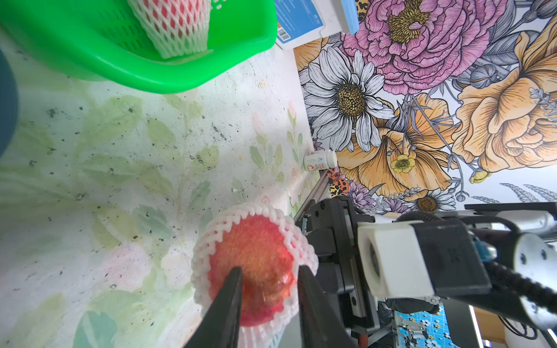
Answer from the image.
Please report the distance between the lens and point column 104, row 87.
16.5 cm
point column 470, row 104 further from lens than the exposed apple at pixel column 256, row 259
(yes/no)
Yes
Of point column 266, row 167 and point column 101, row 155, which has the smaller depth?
Point column 101, row 155
